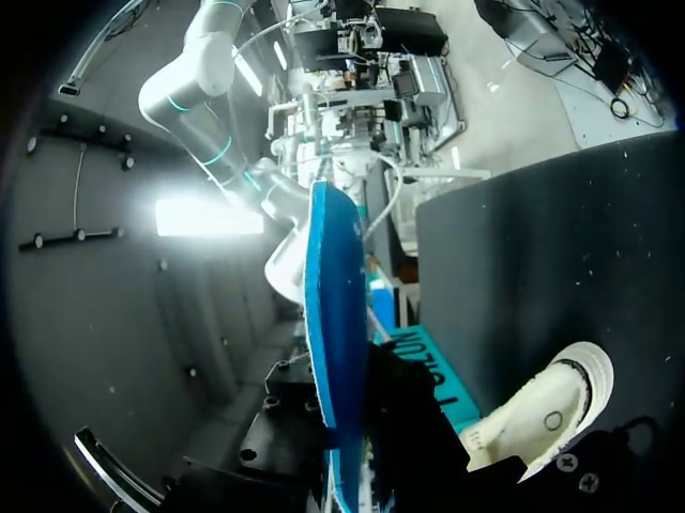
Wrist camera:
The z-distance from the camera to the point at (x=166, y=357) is one hundred ninety-three centimetres.
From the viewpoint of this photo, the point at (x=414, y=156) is two hundred fifty centimetres away.
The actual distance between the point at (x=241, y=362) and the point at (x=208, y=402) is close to one hundred ten centimetres.
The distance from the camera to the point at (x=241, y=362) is three hundred fifty-two centimetres.
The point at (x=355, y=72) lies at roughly one hundred fifty-three centimetres from the camera.
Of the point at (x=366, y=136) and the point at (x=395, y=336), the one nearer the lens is the point at (x=395, y=336).
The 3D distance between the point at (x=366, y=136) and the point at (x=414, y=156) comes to one hundred twenty centimetres.
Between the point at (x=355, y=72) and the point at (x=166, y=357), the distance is three hundred seventy-five centimetres.
